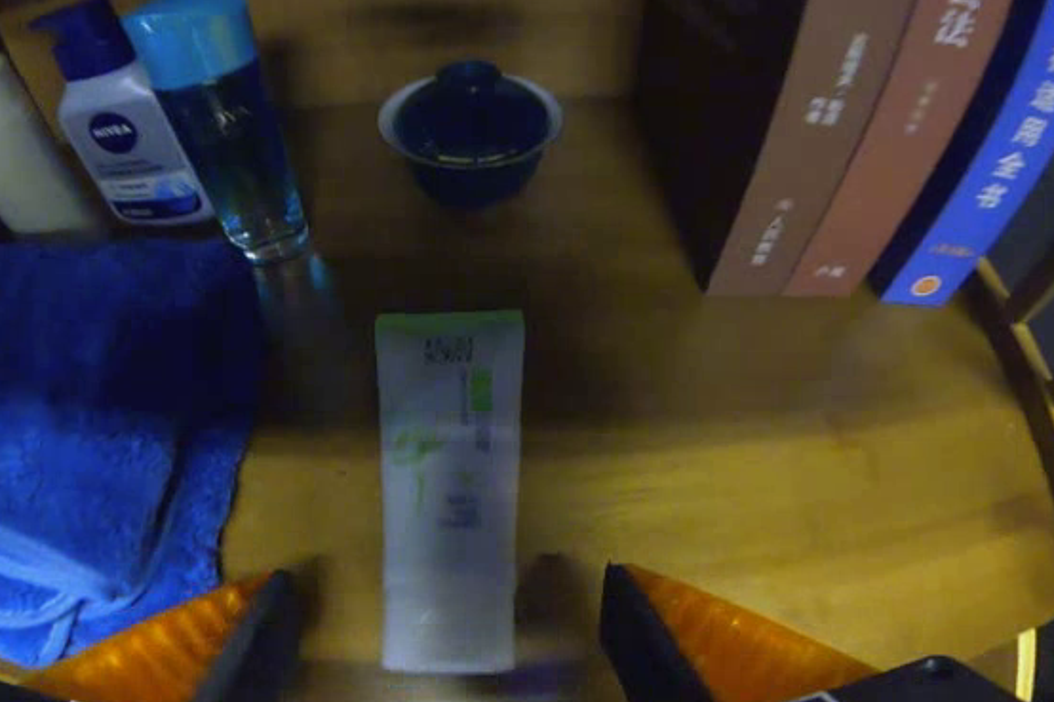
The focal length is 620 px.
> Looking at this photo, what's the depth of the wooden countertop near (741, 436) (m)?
0.205 m
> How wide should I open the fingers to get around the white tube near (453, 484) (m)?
0.045 m
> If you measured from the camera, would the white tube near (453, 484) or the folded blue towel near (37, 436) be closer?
the folded blue towel
